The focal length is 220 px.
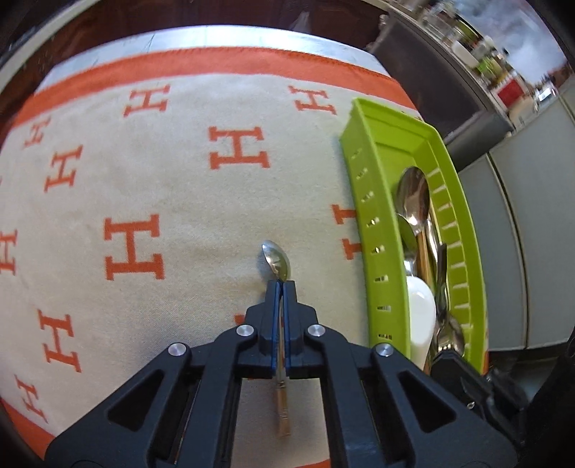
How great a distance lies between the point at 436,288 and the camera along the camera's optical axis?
0.151 metres

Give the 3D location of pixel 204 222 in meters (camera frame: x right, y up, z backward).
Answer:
(-0.050, 0.003, -0.137)

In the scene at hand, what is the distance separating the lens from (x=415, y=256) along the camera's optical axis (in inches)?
5.99

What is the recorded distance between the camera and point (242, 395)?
10.7 cm

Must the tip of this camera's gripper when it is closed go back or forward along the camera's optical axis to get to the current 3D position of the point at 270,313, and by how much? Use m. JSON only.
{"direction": "back", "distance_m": 0.037}

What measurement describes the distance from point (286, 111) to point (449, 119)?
1.983 feet

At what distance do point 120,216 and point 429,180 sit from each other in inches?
11.09

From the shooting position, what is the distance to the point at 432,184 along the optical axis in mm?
191

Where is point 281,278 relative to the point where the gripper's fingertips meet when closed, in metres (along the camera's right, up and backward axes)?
(0.000, 0.004, 0.001)

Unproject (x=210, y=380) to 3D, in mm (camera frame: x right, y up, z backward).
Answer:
(-21, -47, -52)

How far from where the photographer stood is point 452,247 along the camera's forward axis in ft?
0.542

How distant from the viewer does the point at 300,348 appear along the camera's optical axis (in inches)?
2.93

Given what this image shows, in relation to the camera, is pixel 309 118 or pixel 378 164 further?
pixel 309 118

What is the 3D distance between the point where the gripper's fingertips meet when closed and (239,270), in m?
0.027

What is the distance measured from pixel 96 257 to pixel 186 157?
9.9 centimetres

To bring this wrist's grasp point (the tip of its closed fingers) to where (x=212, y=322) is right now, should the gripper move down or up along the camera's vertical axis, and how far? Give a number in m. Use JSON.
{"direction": "down", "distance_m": 0.023}

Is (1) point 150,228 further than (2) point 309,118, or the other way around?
(2) point 309,118

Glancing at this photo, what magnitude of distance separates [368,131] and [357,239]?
3.15 inches

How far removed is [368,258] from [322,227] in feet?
0.130

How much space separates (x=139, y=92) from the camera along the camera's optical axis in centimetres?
15.9

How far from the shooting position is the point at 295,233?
150 mm

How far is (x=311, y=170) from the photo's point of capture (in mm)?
170

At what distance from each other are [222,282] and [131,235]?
0.069 metres

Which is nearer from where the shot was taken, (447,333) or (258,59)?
(447,333)

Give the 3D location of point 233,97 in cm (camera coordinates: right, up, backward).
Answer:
(-4.5, 12.0, -17.9)

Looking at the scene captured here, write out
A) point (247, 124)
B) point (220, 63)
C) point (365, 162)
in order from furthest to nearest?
point (220, 63) > point (247, 124) > point (365, 162)

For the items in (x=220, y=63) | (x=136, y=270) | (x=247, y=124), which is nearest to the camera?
(x=136, y=270)
